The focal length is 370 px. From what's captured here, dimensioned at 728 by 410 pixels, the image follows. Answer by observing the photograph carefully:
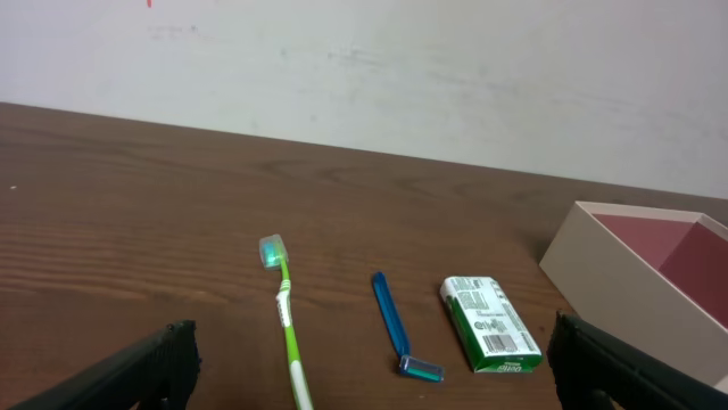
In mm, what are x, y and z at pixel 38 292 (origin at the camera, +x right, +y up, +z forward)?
(-247, -64, 274)

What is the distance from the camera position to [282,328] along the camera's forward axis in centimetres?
29.2

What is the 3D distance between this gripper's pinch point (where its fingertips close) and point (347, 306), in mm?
236

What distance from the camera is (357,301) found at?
0.334m

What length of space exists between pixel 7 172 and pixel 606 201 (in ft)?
2.807

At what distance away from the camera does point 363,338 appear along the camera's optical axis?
0.299 meters

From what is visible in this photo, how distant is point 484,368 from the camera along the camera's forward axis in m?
0.289

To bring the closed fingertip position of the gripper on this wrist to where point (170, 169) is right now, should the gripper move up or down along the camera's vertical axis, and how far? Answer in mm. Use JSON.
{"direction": "up", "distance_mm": 80}

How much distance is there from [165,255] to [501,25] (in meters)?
0.530

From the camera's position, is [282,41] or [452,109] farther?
[452,109]

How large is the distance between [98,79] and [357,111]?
37.1 centimetres

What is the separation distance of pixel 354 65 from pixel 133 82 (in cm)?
31.7

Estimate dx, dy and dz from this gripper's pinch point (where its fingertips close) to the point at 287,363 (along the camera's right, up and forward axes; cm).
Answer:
(-5.7, -8.0, 17.2)

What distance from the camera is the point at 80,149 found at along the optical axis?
0.453 meters

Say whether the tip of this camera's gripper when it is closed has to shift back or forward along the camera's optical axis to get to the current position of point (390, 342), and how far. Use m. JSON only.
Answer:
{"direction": "forward", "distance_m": 0.206}

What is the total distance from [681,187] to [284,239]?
0.834 meters

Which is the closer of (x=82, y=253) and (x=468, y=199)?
(x=82, y=253)

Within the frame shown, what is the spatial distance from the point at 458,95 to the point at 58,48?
0.569 m

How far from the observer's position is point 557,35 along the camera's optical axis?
1.820ft

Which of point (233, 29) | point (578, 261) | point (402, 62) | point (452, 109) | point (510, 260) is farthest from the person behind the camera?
point (452, 109)

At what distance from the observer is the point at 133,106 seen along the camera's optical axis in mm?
540

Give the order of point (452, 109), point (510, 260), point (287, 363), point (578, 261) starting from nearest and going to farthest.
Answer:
point (287, 363) → point (578, 261) → point (510, 260) → point (452, 109)

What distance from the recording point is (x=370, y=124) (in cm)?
60.1

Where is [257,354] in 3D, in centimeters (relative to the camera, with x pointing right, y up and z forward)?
(-8.0, -10.8, 26.9)

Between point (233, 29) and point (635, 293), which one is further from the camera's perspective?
point (233, 29)

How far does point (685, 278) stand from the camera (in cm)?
44.1

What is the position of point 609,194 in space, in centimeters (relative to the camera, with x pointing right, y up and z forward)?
(45.5, 2.3, 68.8)
